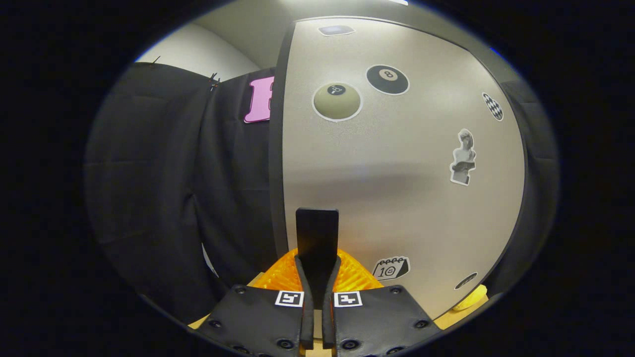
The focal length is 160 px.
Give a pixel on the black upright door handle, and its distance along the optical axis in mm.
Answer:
(318, 233), 109 mm

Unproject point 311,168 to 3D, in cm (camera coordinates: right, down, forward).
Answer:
(-0.7, -1.4, 14.8)

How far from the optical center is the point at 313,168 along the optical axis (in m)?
0.148

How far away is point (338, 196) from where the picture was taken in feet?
0.483

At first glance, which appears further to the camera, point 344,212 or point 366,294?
point 344,212

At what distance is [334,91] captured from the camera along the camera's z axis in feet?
0.455

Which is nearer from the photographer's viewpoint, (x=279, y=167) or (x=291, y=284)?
(x=291, y=284)

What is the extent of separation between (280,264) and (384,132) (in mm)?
160

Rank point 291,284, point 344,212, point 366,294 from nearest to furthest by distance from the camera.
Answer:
point 366,294, point 291,284, point 344,212

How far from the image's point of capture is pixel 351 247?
151 mm

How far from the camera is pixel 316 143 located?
0.477ft

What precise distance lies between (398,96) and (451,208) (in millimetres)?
151

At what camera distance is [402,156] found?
13.5cm

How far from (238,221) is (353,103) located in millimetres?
572

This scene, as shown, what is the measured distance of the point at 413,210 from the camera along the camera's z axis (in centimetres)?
13.8

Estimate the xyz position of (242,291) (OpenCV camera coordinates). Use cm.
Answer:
(-4.1, 6.7, 5.8)

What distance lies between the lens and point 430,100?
122 millimetres

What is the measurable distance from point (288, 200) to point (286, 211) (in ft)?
0.044
